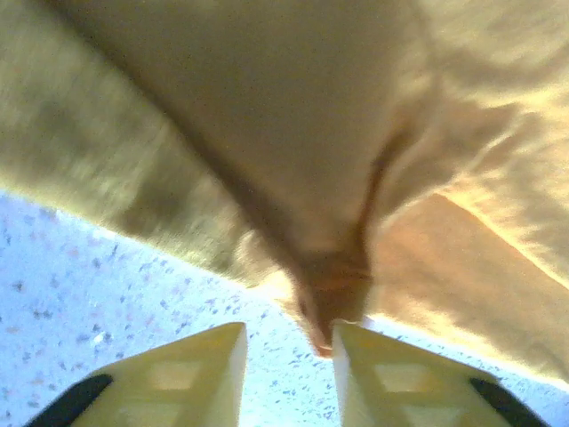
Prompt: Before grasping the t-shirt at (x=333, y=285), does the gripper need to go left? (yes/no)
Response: No.

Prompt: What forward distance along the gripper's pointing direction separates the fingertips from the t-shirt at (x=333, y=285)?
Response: 18mm.

